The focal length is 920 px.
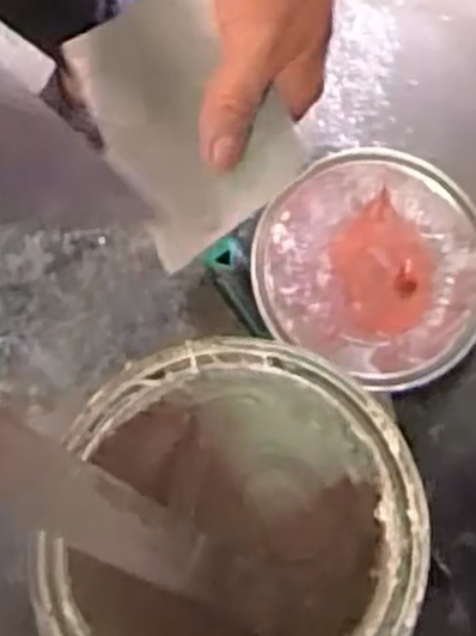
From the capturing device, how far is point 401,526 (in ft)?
1.312

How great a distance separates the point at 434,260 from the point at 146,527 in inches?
10.09

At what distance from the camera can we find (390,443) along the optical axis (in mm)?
404

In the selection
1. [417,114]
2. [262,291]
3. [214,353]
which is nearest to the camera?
[214,353]

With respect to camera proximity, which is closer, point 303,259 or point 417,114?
point 303,259

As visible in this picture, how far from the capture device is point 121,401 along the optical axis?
1.359 ft

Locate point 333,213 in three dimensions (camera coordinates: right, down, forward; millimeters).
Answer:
(61, -67, 589)

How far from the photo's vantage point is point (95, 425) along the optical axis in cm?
41.2

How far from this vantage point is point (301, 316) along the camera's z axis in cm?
57.9

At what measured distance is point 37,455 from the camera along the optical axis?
0.384 m

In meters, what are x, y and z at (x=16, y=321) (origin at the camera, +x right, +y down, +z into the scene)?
(-0.141, 0.001, 0.608)

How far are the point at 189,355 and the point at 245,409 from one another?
0.174 metres

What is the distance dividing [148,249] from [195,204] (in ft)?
0.631

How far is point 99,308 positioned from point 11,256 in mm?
68

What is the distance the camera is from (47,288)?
2.003 ft

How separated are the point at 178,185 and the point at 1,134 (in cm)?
9.2

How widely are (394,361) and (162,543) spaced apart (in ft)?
0.632

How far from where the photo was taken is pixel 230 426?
579 millimetres

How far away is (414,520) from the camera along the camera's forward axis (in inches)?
15.70

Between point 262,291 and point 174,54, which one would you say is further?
point 262,291

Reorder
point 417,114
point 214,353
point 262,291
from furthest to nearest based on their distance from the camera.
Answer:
point 417,114, point 262,291, point 214,353

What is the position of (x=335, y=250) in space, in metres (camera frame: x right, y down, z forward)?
(0.062, -0.042, 0.582)

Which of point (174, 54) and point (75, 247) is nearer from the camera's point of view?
point (174, 54)
